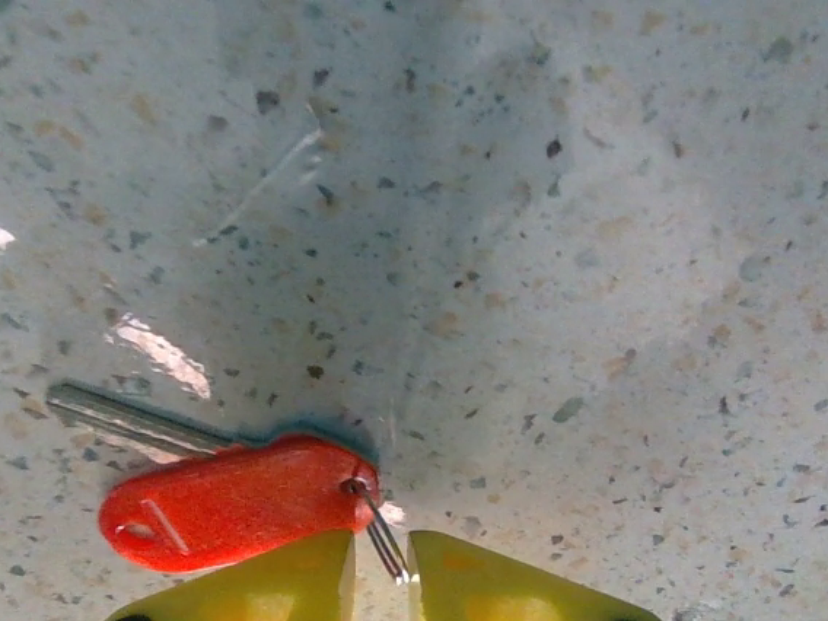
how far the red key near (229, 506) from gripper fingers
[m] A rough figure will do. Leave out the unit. 0.03
